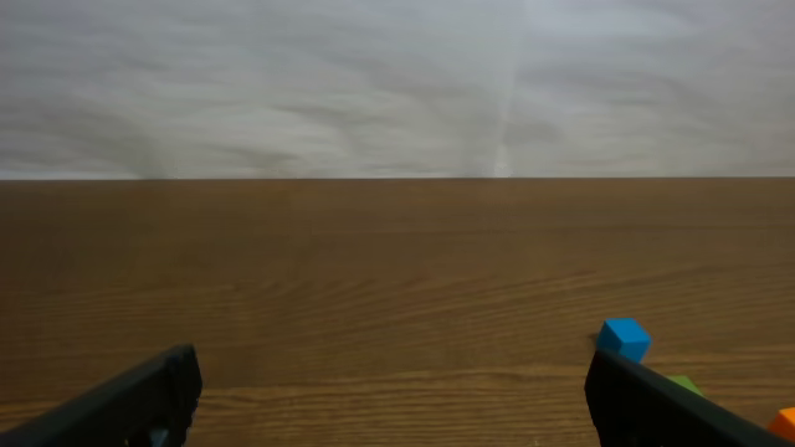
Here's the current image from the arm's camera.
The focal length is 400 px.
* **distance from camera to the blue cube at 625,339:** 32.0 centimetres.
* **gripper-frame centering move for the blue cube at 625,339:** 17.8 centimetres to the right, 15.1 centimetres down.
